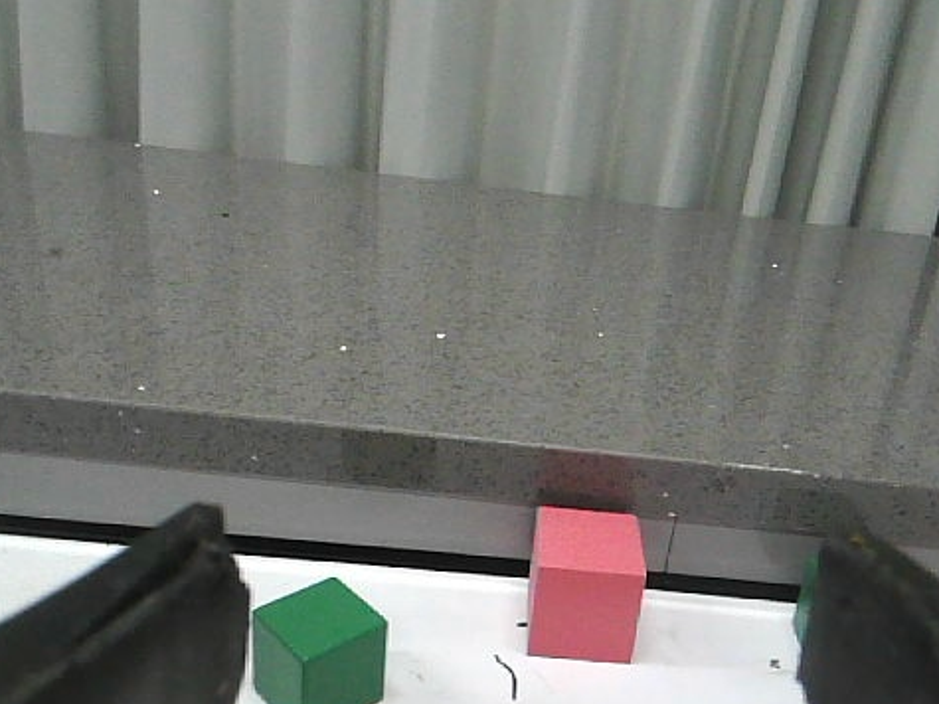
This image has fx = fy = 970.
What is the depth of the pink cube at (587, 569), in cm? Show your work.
True size ≈ 8.0 cm
Edge pixels: (580, 657), (593, 513)
Size in pixels = √((593 - 580)² + (657 - 513)²) = 145 px
Depth = focal length × true size / size in pixels = 970 × 8.0 / 145 = 53.5 cm
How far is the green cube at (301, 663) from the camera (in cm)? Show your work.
True size ≈ 7.5 cm
Edge pixels: (255, 687), (386, 622)
Size in pixels = √((386 - 255)² + (687 - 622)²) = 146 px
Depth = focal length × true size / size in pixels = 970 × 7.5 / 146 = 49.8 cm
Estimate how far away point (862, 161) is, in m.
1.178
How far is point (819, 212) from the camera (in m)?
1.183
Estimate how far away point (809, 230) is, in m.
1.142
